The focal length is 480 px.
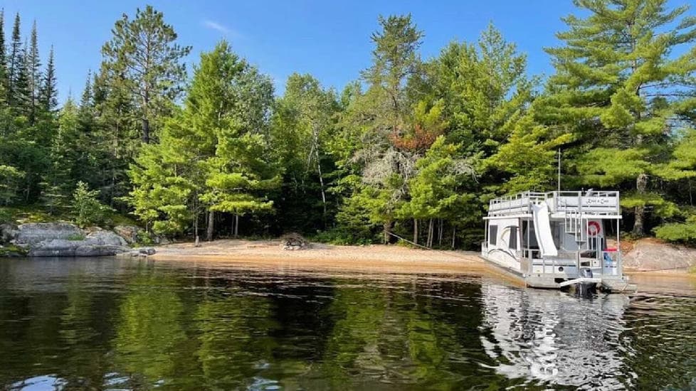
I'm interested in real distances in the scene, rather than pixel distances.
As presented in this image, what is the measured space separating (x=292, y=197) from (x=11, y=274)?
22.7 metres

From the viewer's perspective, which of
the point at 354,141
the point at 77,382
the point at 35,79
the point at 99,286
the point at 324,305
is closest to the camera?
the point at 77,382

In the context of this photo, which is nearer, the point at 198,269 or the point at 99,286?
the point at 99,286

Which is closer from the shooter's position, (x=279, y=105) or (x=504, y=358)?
(x=504, y=358)

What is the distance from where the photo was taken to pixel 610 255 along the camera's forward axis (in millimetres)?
18828

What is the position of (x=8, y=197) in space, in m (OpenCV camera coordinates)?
(-22.19, 0.12, 31.09)

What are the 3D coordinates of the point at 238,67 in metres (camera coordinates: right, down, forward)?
(-8.23, -9.62, 35.66)

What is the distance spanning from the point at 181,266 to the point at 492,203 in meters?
17.2

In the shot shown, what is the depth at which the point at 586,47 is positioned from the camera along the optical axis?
30562mm

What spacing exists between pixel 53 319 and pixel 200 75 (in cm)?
2713

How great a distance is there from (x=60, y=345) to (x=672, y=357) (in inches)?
424

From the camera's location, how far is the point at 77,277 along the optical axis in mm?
18188

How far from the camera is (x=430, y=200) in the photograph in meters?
29.5

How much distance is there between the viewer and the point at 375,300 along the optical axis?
46.8 ft

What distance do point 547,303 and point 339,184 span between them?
75.6 ft

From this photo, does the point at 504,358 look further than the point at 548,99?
No

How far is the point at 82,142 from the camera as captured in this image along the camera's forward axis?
40.5 m

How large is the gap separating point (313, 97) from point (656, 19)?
2521 cm

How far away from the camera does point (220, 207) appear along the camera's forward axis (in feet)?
106

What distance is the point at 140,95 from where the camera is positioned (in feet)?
137

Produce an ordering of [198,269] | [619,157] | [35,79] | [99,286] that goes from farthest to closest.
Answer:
[35,79], [619,157], [198,269], [99,286]

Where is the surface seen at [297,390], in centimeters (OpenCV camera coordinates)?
(-67, 257, 626)

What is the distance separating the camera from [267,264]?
26125 mm
